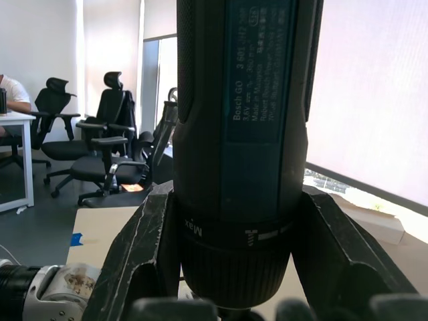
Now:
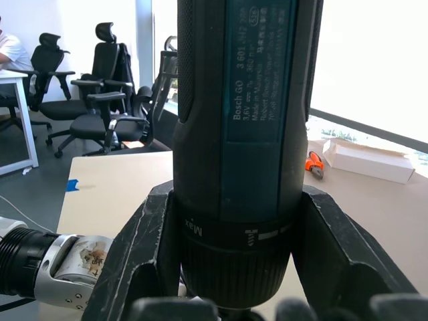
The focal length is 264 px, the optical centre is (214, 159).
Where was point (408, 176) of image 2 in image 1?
[400, 237]
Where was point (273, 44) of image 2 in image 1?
on the gripper
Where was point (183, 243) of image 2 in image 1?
on the gripper
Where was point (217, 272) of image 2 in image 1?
on the gripper
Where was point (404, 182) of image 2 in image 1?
[396, 243]
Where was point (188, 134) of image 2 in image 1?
on the gripper
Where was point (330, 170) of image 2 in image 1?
hidden
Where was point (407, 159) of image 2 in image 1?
[397, 220]
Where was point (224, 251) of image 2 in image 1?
on the gripper
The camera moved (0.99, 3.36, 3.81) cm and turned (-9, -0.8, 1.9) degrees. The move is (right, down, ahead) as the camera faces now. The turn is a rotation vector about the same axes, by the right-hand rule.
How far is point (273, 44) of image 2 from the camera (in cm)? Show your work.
In image 1: it moves with the camera, so can't triangulate
Estimated depth ≈ 5.8 cm
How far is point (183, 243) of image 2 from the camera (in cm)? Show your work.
In image 1: it moves with the camera, so can't triangulate
Estimated depth ≈ 8.0 cm
